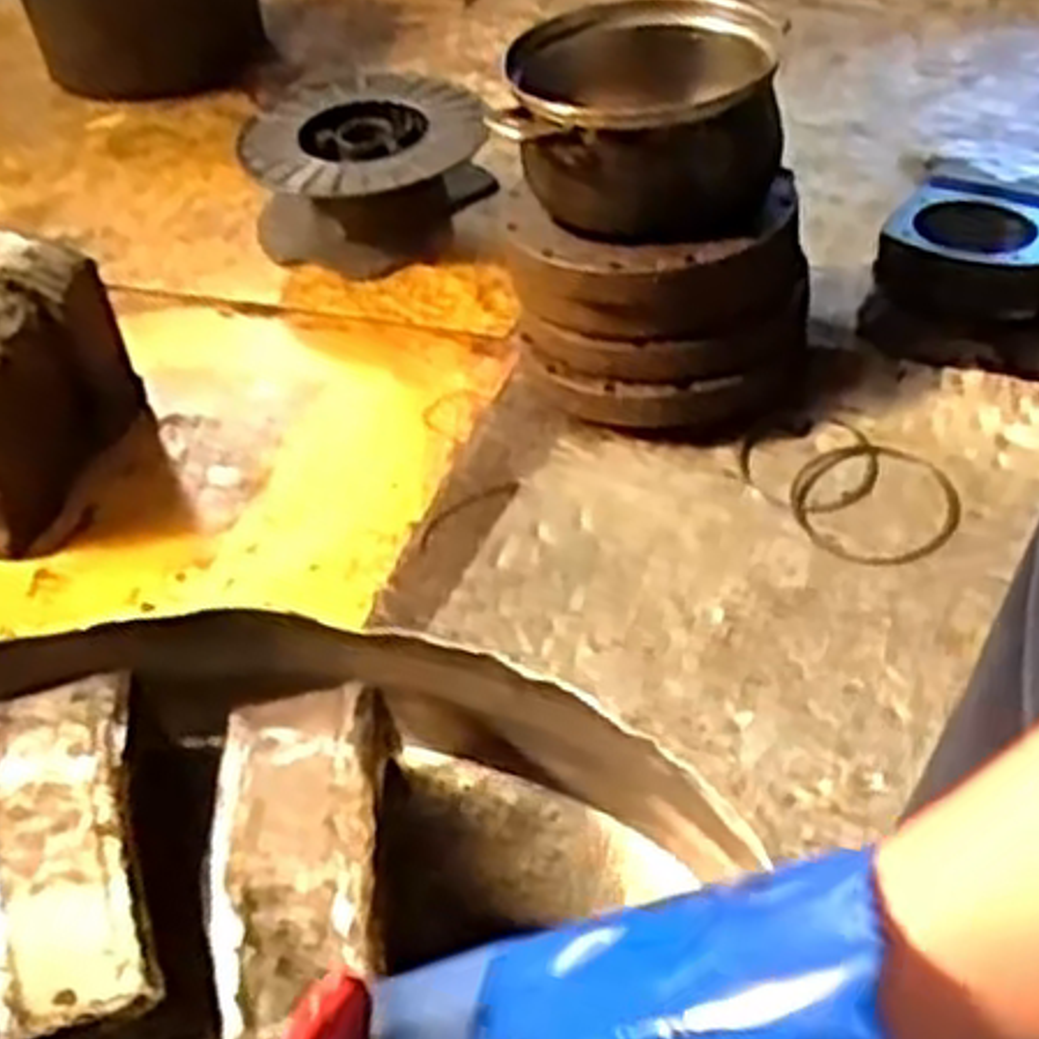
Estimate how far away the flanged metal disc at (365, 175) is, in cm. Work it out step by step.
Endpoints: (247, 174), (492, 175)
True size ≈ 21.7 cm
Apparent size = √((492 - 247)² + (175 - 174)²) = 245 px
Focal length ≈ 1540 px
Depth = focal length × true size / apparent size = 1540 × 21.7 / 245 = 136.4 cm
